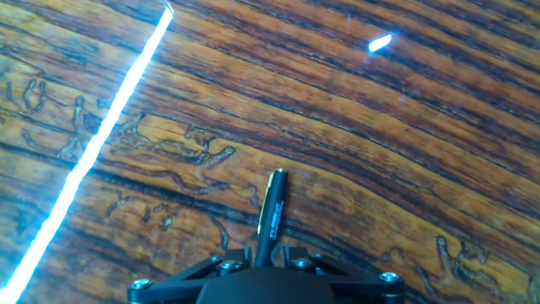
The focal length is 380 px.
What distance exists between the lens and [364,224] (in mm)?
305

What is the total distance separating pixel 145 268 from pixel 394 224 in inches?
8.01

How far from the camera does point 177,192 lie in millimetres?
310

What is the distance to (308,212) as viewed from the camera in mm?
307

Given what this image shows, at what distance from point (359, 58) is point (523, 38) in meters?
0.130

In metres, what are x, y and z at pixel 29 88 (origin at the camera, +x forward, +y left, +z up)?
(0.316, 0.200, 0.050)

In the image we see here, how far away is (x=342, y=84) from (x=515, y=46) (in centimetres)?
13.8

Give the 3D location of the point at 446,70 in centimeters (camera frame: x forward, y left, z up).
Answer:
(30.4, -13.8, 6.2)

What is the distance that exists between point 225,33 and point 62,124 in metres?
0.154

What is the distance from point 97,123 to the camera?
1.030 feet

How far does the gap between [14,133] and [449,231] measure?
0.361 metres

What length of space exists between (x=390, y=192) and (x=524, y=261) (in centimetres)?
11.7

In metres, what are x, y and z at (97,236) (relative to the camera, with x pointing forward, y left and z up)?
(0.313, 0.143, -0.071)

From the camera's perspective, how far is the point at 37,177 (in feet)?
1.033

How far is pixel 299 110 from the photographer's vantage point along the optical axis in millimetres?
308

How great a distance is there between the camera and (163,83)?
0.312 m

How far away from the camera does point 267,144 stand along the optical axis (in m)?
0.308

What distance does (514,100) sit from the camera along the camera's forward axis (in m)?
0.301
